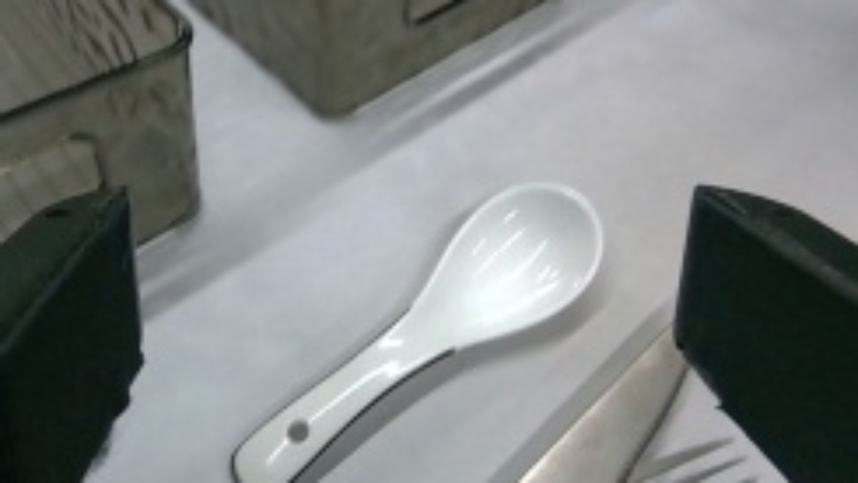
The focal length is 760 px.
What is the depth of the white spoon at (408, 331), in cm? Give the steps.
True size ≈ 12.4 cm
Endpoints: (263, 425), (593, 212)
Apparent size = √((593 − 263)² + (425 − 212)²) = 393 px
Distance = focal length × true size / apparent size = 760 × 12.4 / 393 = 24.0 cm
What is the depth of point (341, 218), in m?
0.26
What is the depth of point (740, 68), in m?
0.33
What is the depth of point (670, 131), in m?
0.30
